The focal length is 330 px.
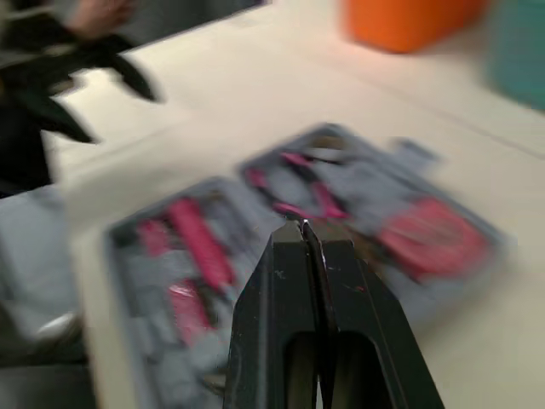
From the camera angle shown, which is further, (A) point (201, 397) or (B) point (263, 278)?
(A) point (201, 397)

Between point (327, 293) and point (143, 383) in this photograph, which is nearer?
point (327, 293)

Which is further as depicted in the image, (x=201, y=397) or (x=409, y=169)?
(x=409, y=169)

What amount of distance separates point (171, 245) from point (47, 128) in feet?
0.453

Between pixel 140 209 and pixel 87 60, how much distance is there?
139mm

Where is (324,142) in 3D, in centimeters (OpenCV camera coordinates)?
(4.9, -6.2, 32.4)

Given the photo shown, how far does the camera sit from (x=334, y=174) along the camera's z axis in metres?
0.293

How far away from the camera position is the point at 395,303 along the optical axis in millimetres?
63

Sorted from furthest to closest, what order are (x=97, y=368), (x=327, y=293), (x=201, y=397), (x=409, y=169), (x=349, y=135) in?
1. (x=349, y=135)
2. (x=409, y=169)
3. (x=97, y=368)
4. (x=201, y=397)
5. (x=327, y=293)

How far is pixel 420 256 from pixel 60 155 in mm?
431

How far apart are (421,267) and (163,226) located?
0.198 meters

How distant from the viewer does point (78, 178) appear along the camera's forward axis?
38.0 centimetres

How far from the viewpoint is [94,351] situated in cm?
22.8

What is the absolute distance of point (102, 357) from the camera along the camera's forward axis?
0.732 feet

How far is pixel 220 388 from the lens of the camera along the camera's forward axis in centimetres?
18.4

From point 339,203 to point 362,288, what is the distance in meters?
0.207

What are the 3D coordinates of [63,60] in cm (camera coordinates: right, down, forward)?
(-17.4, -12.1, 27.3)

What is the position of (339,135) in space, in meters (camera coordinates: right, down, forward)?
(0.065, -0.069, 0.327)

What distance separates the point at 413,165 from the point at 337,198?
3.29 inches

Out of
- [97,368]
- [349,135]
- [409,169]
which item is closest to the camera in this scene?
[97,368]

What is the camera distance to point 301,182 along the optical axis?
0.294 meters

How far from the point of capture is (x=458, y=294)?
198mm

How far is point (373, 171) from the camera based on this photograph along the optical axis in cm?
29.1
